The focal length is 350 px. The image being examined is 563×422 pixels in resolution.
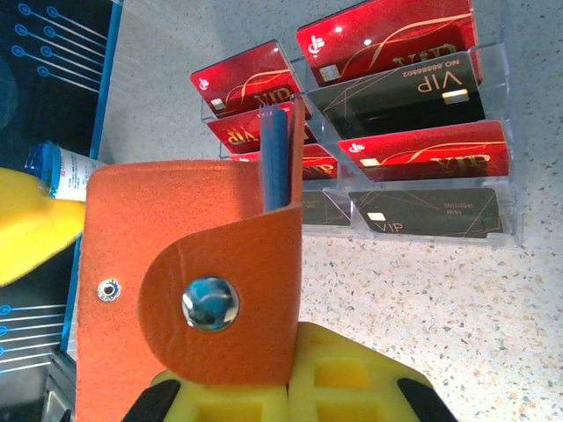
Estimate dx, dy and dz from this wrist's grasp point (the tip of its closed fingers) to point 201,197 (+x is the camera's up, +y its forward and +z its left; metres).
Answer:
(0.042, 0.046, 0.034)

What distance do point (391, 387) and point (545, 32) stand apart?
0.820 feet

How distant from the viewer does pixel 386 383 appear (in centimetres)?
6.1

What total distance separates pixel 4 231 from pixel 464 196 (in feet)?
0.672

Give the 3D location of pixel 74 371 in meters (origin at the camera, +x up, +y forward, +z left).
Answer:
(-0.269, 0.583, 0.356)

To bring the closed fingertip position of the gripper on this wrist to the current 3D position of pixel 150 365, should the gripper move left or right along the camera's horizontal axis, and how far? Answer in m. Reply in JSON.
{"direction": "left", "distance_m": 0.047}

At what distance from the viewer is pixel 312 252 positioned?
30.0 cm

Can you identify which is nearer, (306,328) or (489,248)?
(306,328)

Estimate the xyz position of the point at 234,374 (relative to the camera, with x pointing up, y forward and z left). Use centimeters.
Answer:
(-2.8, 6.0, 0.9)

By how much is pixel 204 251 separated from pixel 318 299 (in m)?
0.242

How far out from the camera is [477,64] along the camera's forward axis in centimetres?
15.1

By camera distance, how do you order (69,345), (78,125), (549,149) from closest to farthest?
(549,149) → (69,345) → (78,125)

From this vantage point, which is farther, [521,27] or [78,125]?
[78,125]

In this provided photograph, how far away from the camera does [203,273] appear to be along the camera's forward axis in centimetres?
6.2

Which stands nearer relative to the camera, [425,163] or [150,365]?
[150,365]

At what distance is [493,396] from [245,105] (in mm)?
246

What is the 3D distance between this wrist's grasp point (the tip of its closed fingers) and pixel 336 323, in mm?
197

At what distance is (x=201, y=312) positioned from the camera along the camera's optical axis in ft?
0.197

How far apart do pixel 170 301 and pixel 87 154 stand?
736 mm

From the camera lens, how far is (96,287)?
12.4 cm

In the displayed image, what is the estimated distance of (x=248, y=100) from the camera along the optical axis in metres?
0.244

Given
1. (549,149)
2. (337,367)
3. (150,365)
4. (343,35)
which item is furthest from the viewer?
(549,149)

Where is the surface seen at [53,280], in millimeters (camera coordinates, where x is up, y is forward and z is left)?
(-125, 653, 440)

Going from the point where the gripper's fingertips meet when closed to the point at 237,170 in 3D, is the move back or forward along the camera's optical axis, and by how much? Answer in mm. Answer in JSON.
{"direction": "forward", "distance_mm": 47}

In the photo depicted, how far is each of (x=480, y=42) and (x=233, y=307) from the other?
26.0 centimetres

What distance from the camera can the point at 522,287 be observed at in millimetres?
202

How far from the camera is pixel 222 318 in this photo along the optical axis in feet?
0.199
